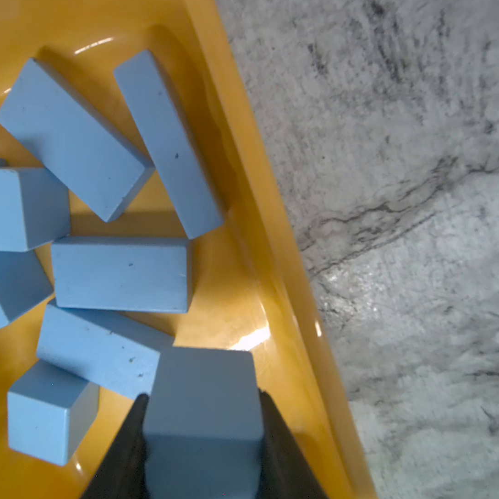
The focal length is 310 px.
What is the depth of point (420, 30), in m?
0.12
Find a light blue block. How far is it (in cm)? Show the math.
Pixel: (51, 398)
Edge pixels: (8, 396), (87, 431)
Apparent span = √((87 − 8)² + (431 − 396)²) = 86 px
True span ≈ 3.9 cm
Distance = focal length × true span ÷ apparent span = 310 × 3.9 ÷ 86 = 14.1 cm
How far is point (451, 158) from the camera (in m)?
0.12
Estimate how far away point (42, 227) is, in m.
0.13
